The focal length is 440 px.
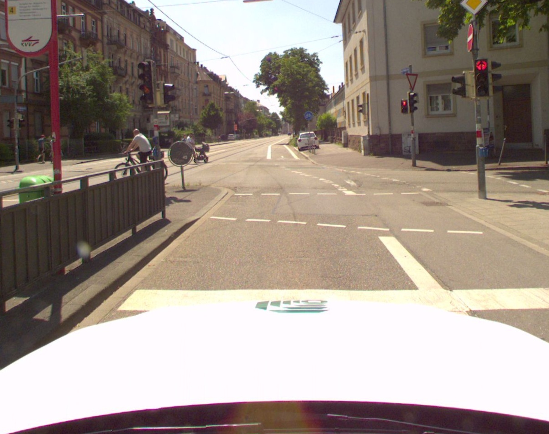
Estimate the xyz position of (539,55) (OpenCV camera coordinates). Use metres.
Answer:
(11.94, -7.11, 18.65)

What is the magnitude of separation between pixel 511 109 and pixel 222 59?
1497cm

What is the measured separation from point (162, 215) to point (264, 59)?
2221 inches

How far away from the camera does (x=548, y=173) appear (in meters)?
13.2

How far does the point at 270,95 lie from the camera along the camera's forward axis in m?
64.7

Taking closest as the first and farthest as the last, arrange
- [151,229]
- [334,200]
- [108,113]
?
[151,229]
[334,200]
[108,113]

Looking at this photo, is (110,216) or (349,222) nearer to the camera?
(110,216)

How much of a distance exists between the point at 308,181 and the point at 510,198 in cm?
596

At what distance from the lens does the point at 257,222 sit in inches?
309

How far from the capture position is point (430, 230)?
6910mm

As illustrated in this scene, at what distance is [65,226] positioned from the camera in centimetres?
467

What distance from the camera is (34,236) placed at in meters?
4.19

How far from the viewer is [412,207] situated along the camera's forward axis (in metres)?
9.11

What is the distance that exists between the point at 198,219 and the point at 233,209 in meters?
1.35

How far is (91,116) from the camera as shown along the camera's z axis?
35063 millimetres

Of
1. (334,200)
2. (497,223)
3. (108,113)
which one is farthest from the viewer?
(108,113)

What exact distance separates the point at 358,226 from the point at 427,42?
680 inches

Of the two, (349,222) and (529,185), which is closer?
(349,222)

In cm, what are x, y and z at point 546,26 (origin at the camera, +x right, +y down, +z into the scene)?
(1022, -696, 1535)

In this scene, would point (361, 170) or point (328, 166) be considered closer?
point (361, 170)

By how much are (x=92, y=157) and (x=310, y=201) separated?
30515mm

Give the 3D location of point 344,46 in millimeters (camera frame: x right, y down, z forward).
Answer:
(5495, -13096, 32941)

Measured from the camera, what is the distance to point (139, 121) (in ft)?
200
